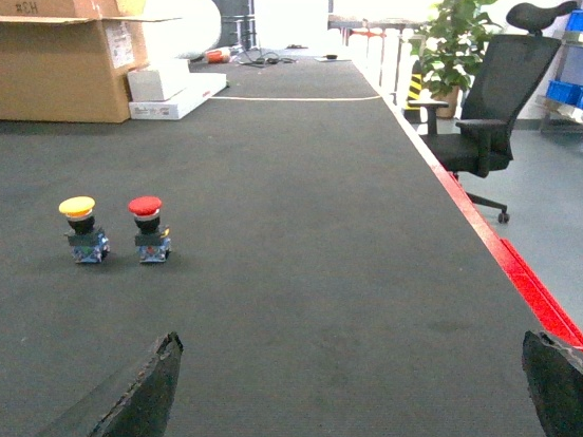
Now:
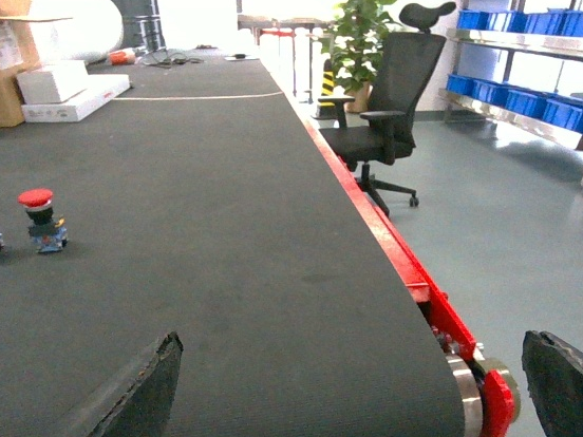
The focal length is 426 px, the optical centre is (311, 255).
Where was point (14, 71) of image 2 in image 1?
[125, 69]
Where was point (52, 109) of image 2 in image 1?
[155, 106]
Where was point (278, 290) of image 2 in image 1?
[401, 337]
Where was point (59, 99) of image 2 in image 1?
[163, 97]
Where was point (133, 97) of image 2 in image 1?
[229, 96]
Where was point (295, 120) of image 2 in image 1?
[397, 129]
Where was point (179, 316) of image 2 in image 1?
[290, 357]
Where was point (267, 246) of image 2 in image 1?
[382, 277]
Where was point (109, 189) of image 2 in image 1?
[209, 195]
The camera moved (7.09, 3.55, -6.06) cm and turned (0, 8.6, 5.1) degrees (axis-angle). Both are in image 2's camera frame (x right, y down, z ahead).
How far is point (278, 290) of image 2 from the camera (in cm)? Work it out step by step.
In image 1: (401, 337)
Lens distortion: small
With the camera's turn undone = (401, 337) rotated by (0, -8.6, -5.1) degrees = (343, 330)
Shift in x = 343 − 278 = 65 px
Pixels from centre = 343 − 311 = 32 px
Depth = (focal length × move right − pixels from centre × move ahead) / shift = (426 × 7.09 − 32 × (-6.06)) / 65 = (3020.34 − (-193.92)) / 65 = 3214.26 / 65 = 49.5 cm
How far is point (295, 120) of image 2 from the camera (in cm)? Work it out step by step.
In image 1: (397, 129)
Lens distortion: small
With the camera's turn undone = (397, 129) rotated by (0, -8.6, -5.1) degrees = (321, 127)
Shift in x = 321 − 295 = 26 px
Pixels from centre = 321 − 311 = 10 px
Depth = (focal length × move right − pixels from centre × move ahead) / shift = (426 × 7.09 − 10 × (-6.06)) / 26 = (3020.34 − (-60.6)) / 26 = 3080.94 / 26 = 118.5 cm
